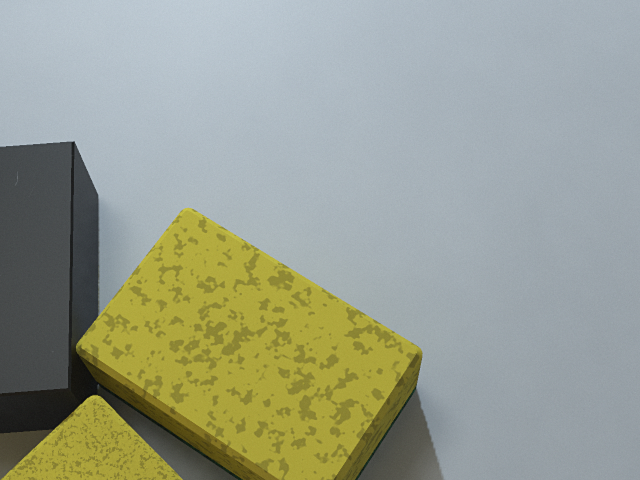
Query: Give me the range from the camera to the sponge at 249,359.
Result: 36.5 cm
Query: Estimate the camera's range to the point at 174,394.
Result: 36.1 cm
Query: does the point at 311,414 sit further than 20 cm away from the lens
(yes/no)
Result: yes
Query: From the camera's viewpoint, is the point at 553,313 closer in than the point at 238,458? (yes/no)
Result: no
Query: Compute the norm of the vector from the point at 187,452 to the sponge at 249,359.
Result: 5.0 cm
